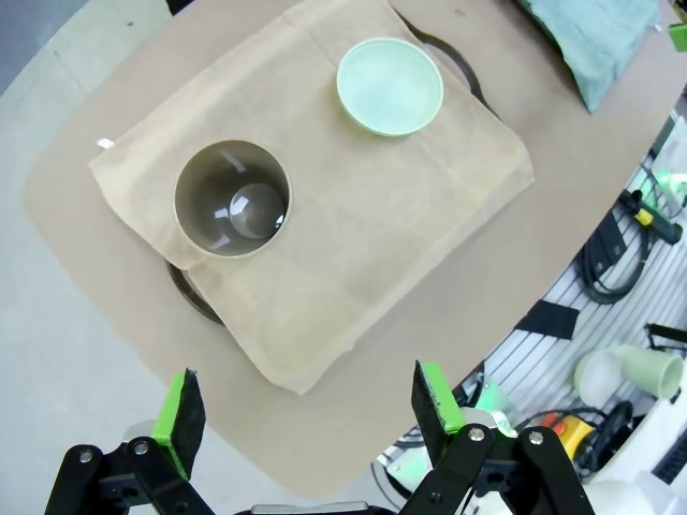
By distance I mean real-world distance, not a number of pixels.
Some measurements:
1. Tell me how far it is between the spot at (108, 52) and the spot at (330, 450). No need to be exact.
64 in.
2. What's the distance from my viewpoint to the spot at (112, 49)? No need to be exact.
48 in.
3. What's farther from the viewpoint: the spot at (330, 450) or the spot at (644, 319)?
The spot at (644, 319).
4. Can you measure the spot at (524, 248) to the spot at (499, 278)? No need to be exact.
2 in.
